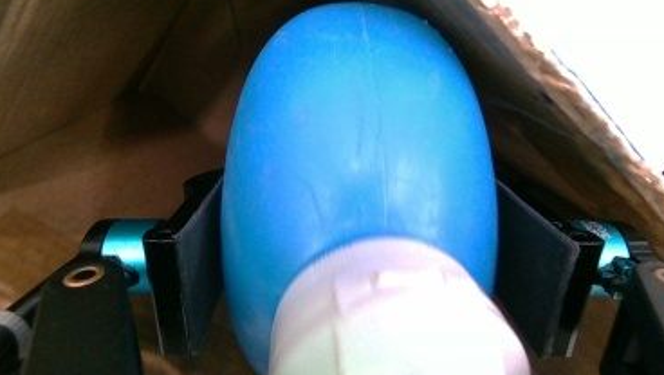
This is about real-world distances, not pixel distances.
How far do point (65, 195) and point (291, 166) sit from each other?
2.83 inches

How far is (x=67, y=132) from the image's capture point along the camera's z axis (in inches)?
4.94

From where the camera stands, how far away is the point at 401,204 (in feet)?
0.23

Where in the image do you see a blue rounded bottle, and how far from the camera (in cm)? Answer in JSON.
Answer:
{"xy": [358, 141], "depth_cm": 7.1}

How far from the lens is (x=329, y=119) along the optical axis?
7.2 cm

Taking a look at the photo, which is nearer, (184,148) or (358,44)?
(358,44)

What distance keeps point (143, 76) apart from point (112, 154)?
83 millimetres

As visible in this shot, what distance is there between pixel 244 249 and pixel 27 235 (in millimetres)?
49

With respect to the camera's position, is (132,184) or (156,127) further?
(156,127)

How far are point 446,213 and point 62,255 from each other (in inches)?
2.87

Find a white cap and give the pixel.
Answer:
(397, 330)

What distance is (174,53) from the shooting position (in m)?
0.20

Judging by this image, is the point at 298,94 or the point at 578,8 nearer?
the point at 298,94

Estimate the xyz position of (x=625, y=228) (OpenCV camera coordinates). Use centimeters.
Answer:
(5.9, 0.8, 8.0)

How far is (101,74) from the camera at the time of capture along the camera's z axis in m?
0.13

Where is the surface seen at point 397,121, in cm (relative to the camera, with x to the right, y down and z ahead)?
(1.2, -1.2, 7.2)

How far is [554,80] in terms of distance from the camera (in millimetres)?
66

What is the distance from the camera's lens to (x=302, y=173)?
0.234ft

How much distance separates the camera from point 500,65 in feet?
0.25
